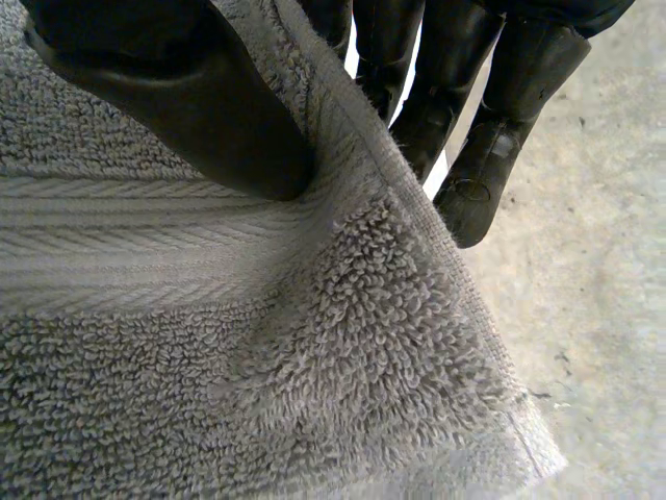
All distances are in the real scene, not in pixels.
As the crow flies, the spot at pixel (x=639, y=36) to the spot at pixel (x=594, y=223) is 21.0 centimeters.
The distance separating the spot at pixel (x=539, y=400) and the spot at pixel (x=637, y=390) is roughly 10.2 centimeters.
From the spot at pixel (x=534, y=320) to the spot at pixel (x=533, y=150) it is 21.2 centimeters.
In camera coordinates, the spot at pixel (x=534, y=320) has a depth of 50.8 centimeters.
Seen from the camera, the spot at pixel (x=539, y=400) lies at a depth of 50.2 centimeters.
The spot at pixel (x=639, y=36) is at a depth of 45.2 centimeters.
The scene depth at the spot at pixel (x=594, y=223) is 47.3 centimeters.
